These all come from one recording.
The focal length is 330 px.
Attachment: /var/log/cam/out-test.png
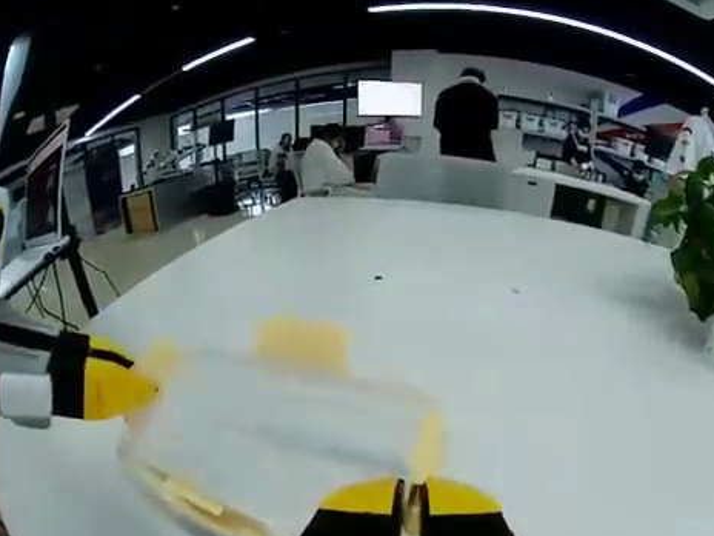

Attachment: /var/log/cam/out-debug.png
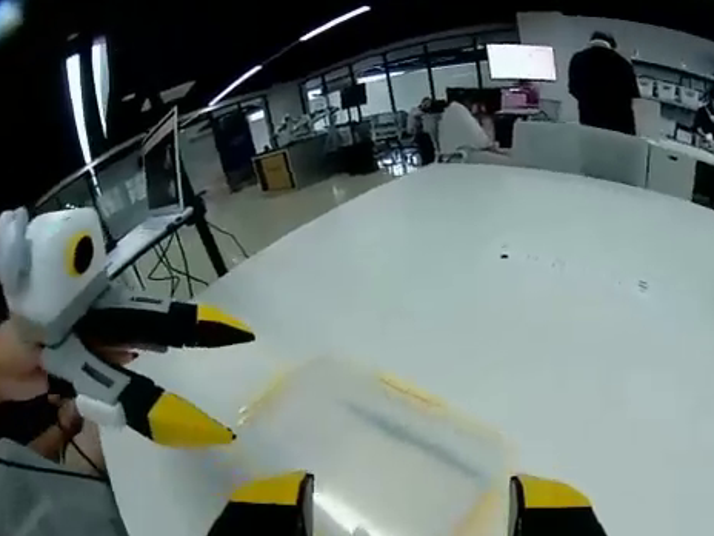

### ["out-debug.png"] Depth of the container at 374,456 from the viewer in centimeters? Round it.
23 cm.

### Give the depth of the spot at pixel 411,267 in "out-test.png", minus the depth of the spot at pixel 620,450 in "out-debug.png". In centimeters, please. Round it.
36 cm.

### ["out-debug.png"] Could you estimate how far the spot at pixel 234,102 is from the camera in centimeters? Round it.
542 cm.

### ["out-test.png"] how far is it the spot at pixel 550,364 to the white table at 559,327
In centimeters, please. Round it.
8 cm.

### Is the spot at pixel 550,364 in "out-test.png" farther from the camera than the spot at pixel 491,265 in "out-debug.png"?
No.

